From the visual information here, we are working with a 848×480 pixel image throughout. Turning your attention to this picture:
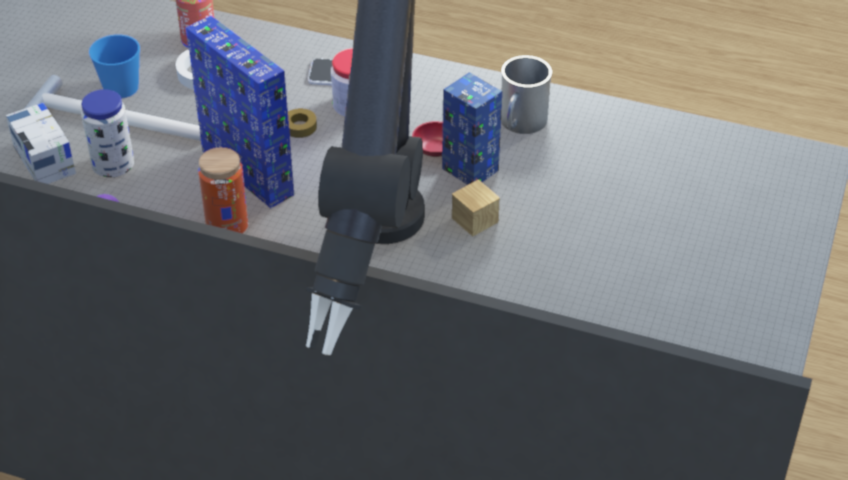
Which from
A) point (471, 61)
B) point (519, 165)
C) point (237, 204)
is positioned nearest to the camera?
point (237, 204)

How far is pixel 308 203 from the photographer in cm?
253.0

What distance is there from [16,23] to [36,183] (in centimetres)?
67.5

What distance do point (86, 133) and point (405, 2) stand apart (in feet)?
2.184

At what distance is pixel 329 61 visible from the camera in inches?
110.02

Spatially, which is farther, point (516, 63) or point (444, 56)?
point (444, 56)

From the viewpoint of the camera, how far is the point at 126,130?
99.71 inches

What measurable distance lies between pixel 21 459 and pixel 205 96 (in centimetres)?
86.1

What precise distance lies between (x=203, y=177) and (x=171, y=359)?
12.76 inches

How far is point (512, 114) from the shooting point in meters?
2.637

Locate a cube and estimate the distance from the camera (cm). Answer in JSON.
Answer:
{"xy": [475, 208], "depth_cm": 244.1}

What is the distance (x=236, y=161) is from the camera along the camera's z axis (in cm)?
238.4

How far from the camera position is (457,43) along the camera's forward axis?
3937 mm

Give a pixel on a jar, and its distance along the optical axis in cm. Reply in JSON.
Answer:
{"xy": [223, 190], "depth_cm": 238.6}

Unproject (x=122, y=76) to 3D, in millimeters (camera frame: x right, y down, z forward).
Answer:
(-536, -291, 2686)

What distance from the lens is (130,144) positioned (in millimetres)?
2563

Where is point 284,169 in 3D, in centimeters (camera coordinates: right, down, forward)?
(-23.0, -11.6, 248.9)

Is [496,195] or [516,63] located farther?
[516,63]

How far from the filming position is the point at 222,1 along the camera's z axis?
4.069 metres
